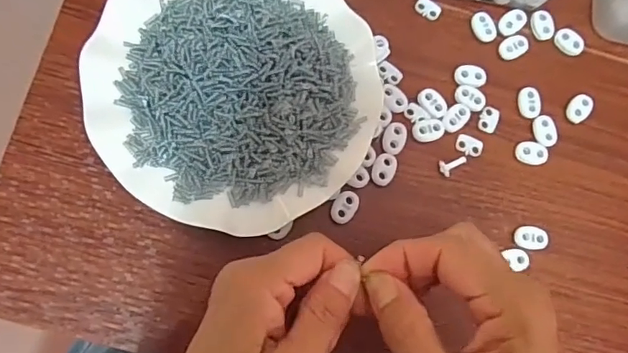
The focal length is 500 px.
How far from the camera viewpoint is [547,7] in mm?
385

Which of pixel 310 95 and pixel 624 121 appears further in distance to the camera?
pixel 624 121

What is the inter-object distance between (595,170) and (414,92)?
0.144 meters

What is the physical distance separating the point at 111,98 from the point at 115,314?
13.5 cm

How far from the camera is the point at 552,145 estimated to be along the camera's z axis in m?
0.361

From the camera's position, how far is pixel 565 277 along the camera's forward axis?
0.347m

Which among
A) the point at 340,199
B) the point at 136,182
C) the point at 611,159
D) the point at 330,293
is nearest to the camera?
the point at 330,293

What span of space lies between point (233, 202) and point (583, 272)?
0.804 ft

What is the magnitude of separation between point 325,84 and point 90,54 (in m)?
0.149

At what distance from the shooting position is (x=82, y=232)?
314 mm

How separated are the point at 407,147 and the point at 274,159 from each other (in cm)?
9.6

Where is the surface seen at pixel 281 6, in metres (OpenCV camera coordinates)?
(-0.022, -0.114, 0.336)

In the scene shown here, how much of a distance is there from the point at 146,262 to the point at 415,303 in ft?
0.580

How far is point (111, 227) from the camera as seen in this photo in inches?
12.51

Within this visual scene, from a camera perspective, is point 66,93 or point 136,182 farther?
point 66,93

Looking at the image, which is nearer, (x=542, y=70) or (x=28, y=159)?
(x=28, y=159)

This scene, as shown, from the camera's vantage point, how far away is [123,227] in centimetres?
31.8

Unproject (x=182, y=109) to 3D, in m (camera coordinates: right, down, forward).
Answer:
(-0.085, -0.042, 0.316)

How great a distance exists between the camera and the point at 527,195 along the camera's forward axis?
35.7cm

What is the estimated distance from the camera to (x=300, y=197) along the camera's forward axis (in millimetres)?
314

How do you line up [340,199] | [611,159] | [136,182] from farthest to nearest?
[611,159] > [340,199] > [136,182]

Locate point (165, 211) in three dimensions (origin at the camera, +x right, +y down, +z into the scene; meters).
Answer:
(-0.090, 0.022, 0.297)

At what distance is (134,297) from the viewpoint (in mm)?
311
